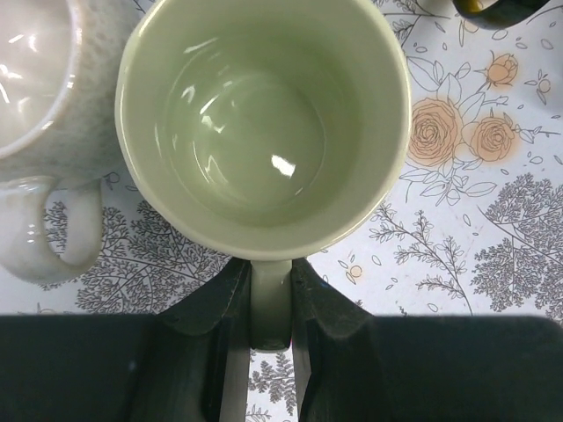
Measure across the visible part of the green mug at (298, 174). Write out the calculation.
True size ~ 7.9 cm
Edges: (132, 174), (398, 174)
Apparent size = 398 - 132 = 266 px
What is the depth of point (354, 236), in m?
0.20
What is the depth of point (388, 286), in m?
0.21
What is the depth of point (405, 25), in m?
0.19
